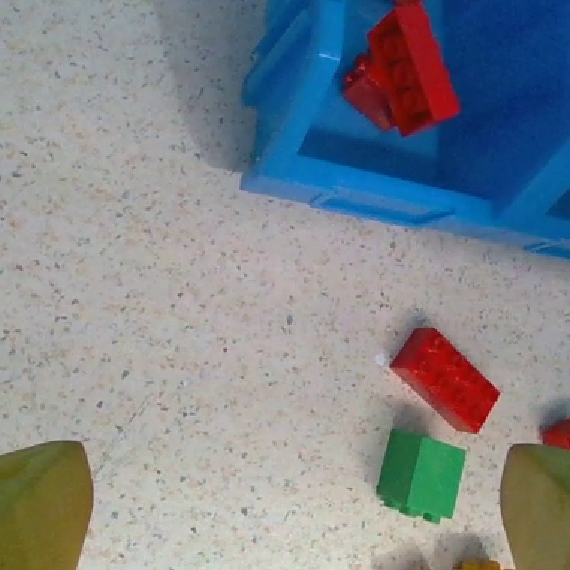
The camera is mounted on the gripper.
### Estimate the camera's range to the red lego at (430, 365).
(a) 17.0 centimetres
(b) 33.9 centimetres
(b) 33.9 centimetres

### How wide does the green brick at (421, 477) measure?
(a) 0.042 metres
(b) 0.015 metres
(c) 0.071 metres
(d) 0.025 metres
(a) 0.042 metres

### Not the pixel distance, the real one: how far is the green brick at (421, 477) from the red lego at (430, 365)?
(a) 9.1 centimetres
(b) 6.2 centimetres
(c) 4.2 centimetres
(b) 6.2 centimetres

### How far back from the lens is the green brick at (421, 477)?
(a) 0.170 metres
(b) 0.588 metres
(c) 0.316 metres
(c) 0.316 metres

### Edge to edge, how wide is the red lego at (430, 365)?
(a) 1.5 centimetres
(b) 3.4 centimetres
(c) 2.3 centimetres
(b) 3.4 centimetres

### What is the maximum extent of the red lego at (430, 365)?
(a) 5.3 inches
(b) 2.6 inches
(b) 2.6 inches

